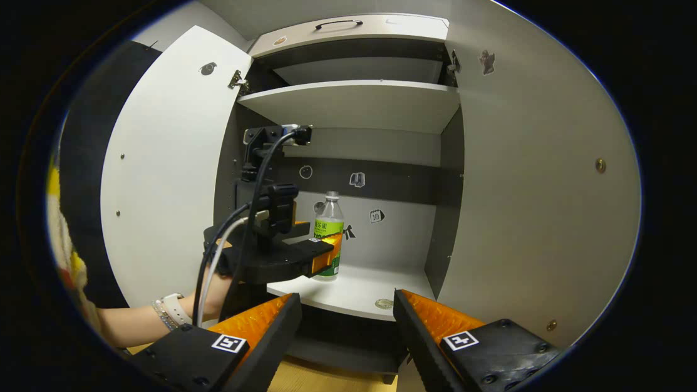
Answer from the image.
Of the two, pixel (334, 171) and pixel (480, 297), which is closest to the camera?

Pixel (480, 297).

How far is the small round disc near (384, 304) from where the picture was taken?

305 mm.

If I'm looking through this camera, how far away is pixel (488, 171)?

182 mm.

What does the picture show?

A fisheye view shows a hand-held gripper with orange fingers reaching for a bottle in an open white cabinet, with another pair of orange gripper fingers in the foreground.

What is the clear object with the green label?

It is a plastic bottle.

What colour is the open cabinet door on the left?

The open cabinet door on the left is white.

